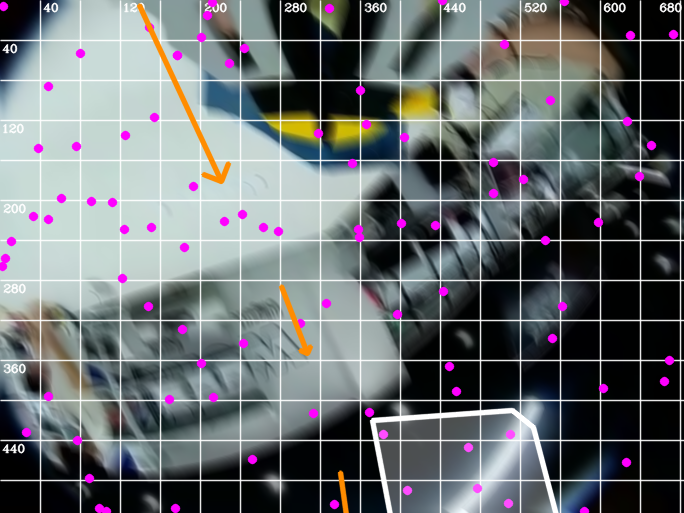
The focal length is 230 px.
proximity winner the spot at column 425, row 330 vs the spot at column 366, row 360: The spot at column 366, row 360.
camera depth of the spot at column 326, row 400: 2.3 meters.
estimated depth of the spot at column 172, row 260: 0.6 meters.
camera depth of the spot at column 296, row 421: 2.1 meters.
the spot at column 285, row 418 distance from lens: 2.1 meters.
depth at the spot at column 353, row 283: 2.7 meters.
